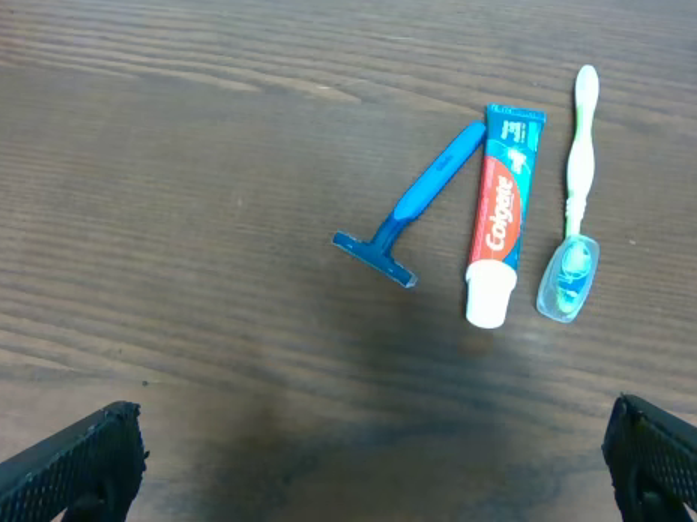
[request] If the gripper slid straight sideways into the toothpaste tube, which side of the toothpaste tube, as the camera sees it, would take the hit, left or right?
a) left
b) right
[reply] a
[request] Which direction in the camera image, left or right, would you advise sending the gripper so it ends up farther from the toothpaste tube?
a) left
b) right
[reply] a
